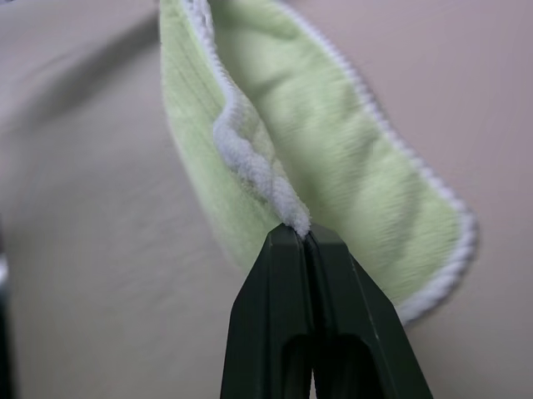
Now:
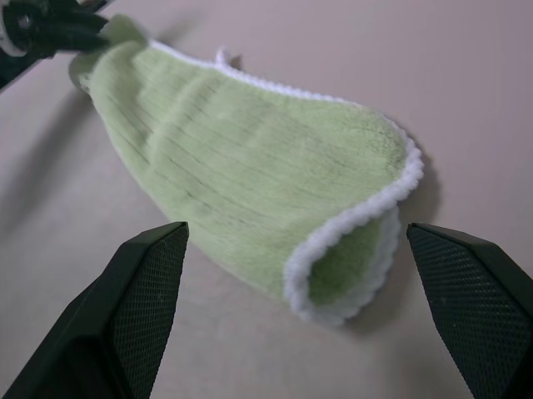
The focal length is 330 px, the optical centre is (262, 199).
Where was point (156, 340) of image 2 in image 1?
on the gripper
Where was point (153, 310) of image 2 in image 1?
on the gripper
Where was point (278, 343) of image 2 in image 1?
hidden
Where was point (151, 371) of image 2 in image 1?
on the gripper
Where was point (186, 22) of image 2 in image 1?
out of view
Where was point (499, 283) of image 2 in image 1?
on the gripper
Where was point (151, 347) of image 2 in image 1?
on the gripper
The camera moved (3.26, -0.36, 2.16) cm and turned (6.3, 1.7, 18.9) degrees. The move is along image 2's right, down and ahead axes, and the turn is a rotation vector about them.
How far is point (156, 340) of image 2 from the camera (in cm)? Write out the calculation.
In image 1: it moves with the camera, so can't triangulate
Depth by eye ≈ 7.6 cm
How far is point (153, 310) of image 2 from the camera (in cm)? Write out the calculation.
In image 1: it moves with the camera, so can't triangulate
Depth by eye ≈ 7.3 cm
